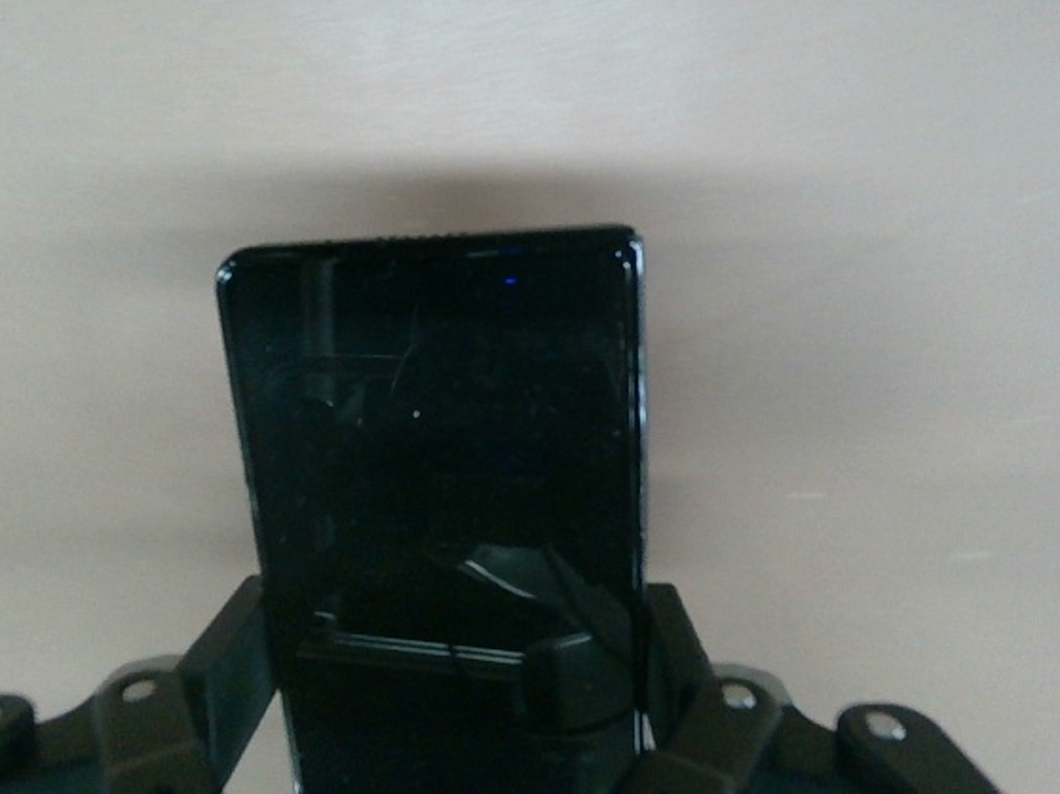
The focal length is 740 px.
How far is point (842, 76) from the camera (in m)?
0.184
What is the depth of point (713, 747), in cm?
9.8
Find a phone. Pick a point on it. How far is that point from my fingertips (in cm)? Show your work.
Where the fingertips would meet: at (467, 608), depth ≈ 16.4 cm
Phone: at (437, 390), depth ≈ 12.4 cm
Forward = object depth - fingertip depth = 12.4 - 16.4 = -4.0 cm
Right of the fingertips ≈ -0.2 cm
Down from the fingertips ≈ -5.1 cm
Straight-line distance = √(forward² + right² + down²) = √((-4.0)² + (-0.2)² + (-5.1)²) = 6.5 cm
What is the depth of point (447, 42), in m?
0.181
